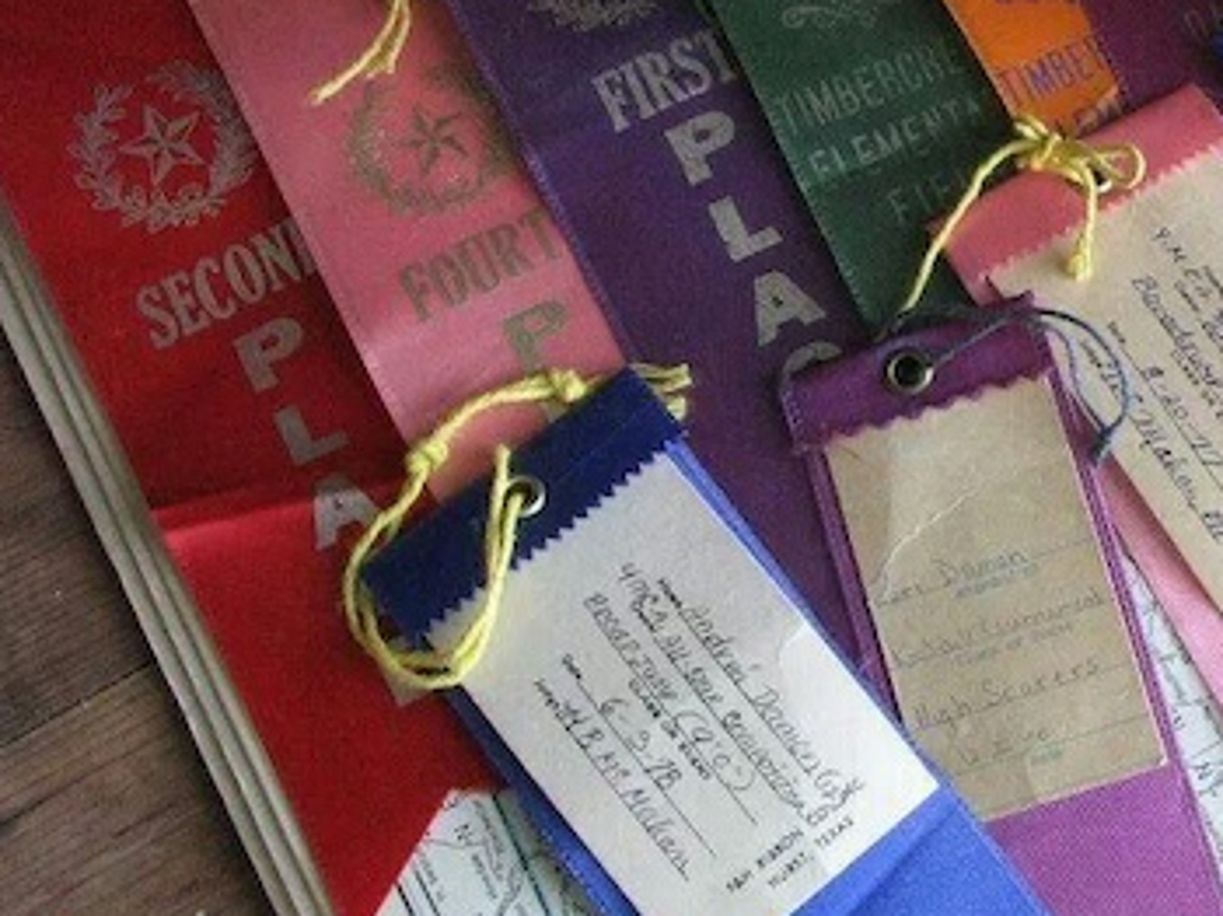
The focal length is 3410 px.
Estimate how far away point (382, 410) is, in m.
0.53
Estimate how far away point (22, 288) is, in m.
0.54
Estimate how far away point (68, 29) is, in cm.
54.4
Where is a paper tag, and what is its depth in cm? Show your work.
Pixel: (690, 718)
Edge pixels: (564, 536), (801, 900)
Size in the image = sqrt((801 - 564)^2 + (900 - 536)^2) = 434 px
Real size ≈ 6.6 cm
Distance = focal length * real size / size in the image = 3410 * 6.6 / 434 = 51.9 cm
